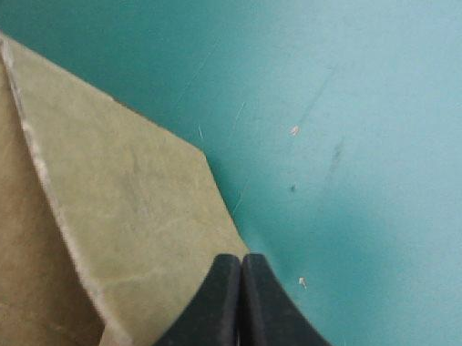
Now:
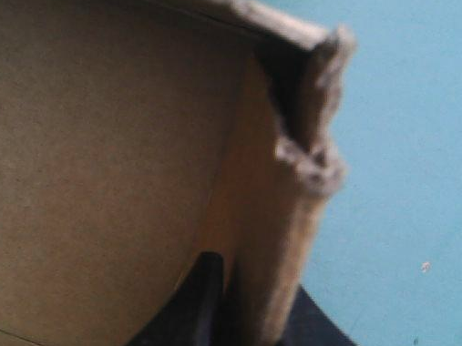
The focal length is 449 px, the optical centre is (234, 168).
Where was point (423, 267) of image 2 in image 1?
[293, 131]
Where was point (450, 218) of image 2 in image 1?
[311, 86]
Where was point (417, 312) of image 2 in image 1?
[292, 166]
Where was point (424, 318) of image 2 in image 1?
[297, 170]
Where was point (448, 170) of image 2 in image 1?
[305, 48]
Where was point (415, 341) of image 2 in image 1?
[293, 189]
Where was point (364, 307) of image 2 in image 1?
[249, 171]
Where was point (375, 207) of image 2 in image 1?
[249, 93]
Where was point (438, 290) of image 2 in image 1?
[307, 146]
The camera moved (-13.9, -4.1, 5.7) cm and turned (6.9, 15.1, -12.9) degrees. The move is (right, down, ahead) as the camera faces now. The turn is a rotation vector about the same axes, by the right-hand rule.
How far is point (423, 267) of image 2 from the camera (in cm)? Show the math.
Same point in image 1: (293, 131)
Lens distortion: small
With the camera's turn undone = (293, 131) rotated by (-6.9, -15.1, 12.9) degrees = (176, 186)
Disparity in x = 176 - 423 = -247 px
Pixels from centre = 176 - 234 = -58 px
Depth = (focal length * move right - pixels from centre * move ahead) / disparity = (449 * (-13.9) - (-58) * 5.7) / (-247) = (-6241.1 - (-330.6)) / (-247) = -5910.5 / (-247) = 23.9 cm
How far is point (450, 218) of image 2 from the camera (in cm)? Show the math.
Same point in image 1: (311, 86)
Lens distortion: small
With the camera's turn undone = (311, 86) rotated by (-6.9, -15.1, 12.9) degrees = (202, 147)
Disparity in x = 202 - 450 = -248 px
Pixels from centre = 202 - 234 = -32 px
Depth = (focal length * move right - pixels from centre * move ahead) / disparity = (449 * (-13.9) - (-32) * 5.7) / (-248) = (-6241.1 - (-182.4)) / (-248) = -6058.7 / (-248) = 24.4 cm
